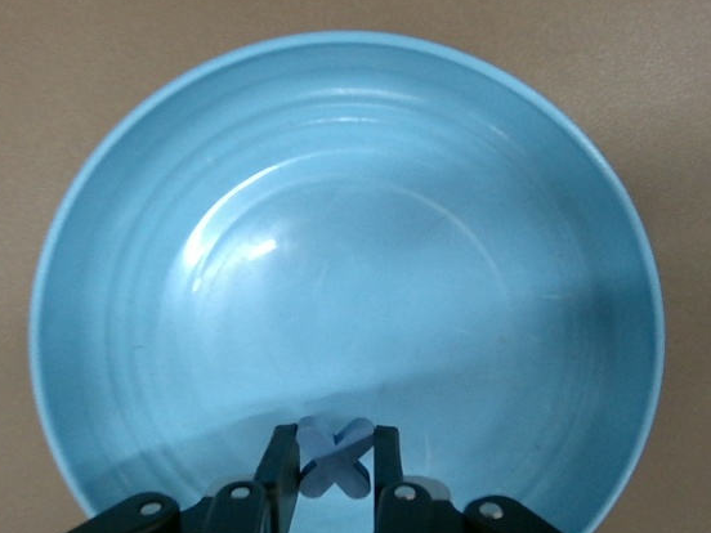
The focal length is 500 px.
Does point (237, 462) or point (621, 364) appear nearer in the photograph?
point (621, 364)

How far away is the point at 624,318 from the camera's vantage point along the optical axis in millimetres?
160

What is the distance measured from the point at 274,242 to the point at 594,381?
0.12 metres

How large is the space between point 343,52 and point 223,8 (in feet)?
0.17

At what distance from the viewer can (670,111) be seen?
0.17m

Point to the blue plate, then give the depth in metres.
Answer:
(92, 216), 0.157 metres

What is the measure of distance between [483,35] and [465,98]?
0.03 m

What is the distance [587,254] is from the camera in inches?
6.43

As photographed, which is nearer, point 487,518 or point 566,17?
point 487,518

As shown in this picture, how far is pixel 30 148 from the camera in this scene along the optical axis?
17.6 centimetres

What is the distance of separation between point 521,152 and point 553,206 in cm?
2.1

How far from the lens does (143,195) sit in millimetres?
164

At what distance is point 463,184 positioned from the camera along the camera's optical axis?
6.70 inches

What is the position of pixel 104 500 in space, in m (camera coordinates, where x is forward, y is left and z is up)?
(0.165, 0.084, -0.078)

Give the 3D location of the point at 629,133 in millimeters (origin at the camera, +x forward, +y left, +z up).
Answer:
(174, -96, 47)

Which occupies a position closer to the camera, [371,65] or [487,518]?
[487,518]

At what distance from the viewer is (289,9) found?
171 millimetres

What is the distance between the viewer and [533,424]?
178mm

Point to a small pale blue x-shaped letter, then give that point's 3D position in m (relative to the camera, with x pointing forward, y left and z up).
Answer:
(336, 456), at (0.152, 0.006, -0.059)
